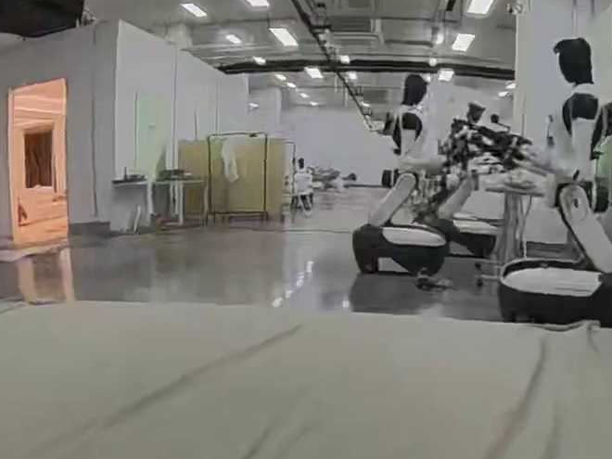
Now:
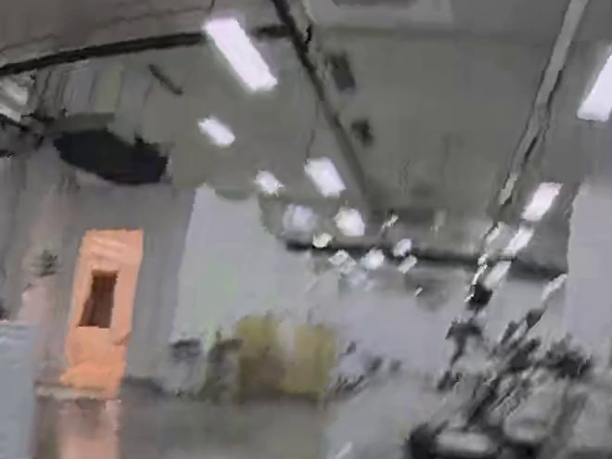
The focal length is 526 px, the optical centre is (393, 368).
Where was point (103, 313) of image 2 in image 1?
[42, 172]
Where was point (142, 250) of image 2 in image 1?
[69, 98]
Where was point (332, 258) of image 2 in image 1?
[269, 77]
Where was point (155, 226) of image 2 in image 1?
[79, 71]
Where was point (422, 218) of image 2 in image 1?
[360, 26]
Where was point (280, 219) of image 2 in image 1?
[210, 43]
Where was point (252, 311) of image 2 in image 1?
[192, 138]
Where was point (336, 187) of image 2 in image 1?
[264, 4]
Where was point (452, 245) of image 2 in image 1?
[393, 52]
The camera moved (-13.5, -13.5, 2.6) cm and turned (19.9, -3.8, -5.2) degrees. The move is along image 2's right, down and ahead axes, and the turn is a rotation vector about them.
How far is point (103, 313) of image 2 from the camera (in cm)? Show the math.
Match in image 1: (42, 172)
Lens distortion: too large to triangulate
Depth ≈ 716.8 cm
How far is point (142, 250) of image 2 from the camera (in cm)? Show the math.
Match in image 1: (69, 98)
Lens distortion: too large to triangulate
Depth ≈ 708.9 cm
